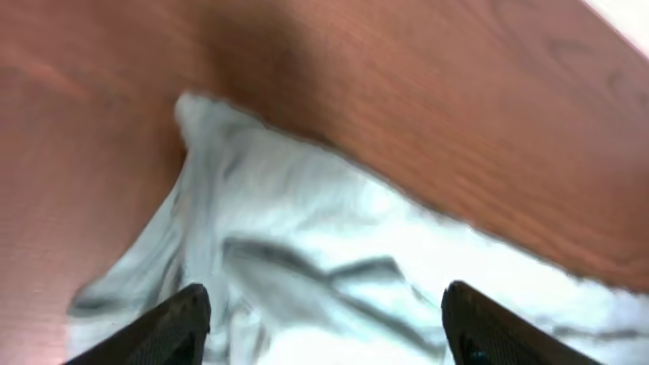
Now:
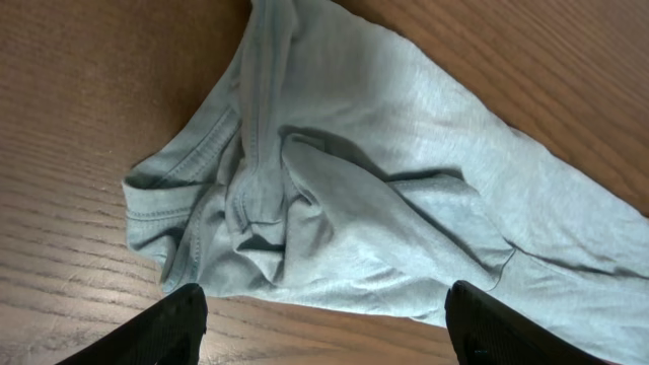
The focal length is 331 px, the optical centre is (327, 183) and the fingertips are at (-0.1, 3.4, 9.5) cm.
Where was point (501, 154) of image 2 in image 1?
[429, 239]
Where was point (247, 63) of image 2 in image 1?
[186, 196]
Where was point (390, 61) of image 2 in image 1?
[318, 174]
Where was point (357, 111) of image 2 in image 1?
[291, 220]
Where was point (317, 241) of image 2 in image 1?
[258, 348]
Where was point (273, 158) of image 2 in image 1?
[215, 270]
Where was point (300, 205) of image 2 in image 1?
[240, 316]
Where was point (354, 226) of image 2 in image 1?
[289, 331]
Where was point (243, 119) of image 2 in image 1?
[186, 237]
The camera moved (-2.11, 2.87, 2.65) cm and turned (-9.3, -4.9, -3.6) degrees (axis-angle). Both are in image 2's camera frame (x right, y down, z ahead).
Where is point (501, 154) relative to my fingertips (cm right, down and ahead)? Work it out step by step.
Match in image 1: (429, 239)
Lens distortion: small
With the camera's turn undone = (429, 239) rotated by (9.3, 4.9, 3.6) degrees = (457, 193)
Disparity in x = 457 - 501 = -44 px
Pixels from centre = 457 - 327 = 130 px
Depth = (focal length * move right - pixels from centre * move ahead) / disparity = (331 * (-2.11) - 130 * 2.65) / (-44) = (-698.41 - 344.5) / (-44) = -1042.91 / (-44) = 23.7 cm
Right of the camera ~ 12.7 cm
Down from the camera ~ -2.1 cm
From the fingertips = (right, down, depth) - fingertips = (12.7, -2.1, 23.7) - (-0.1, 3.4, 9.5) = (12.8, -5.5, 14.2) cm
Between the fingers? no
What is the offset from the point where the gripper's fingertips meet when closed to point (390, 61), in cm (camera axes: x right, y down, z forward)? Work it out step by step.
Match in image 1: (318, 174)
Lens distortion: small
With the camera's turn undone = (318, 174) rotated by (9.3, 4.9, 3.6) degrees = (349, 120)
Disparity in y = 120 - 61 = 59 px
Pixels from centre = 120 - 183 = -63 px
Depth = (focal length * move down - pixels from centre * move ahead) / disparity = (331 * 2.87 - (-63) * 2.65) / 59 = (949.97 - (-166.95)) / 59 = 1116.92 / 59 = 18.9 cm
Right of the camera = (x - centre x) * depth / focal length = (390 - 327) * 18.9 / 331 = 3.6 cm
Down from the camera = (y - centre y) * depth / focal length = (61 - 183) * 18.9 / 331 = -7.0 cm
From the fingertips = (right, down, depth) - fingertips = (3.6, -7.0, 18.9) - (-0.1, 3.4, 9.5) = (3.7, -10.4, 9.4) cm
Between the fingers? no
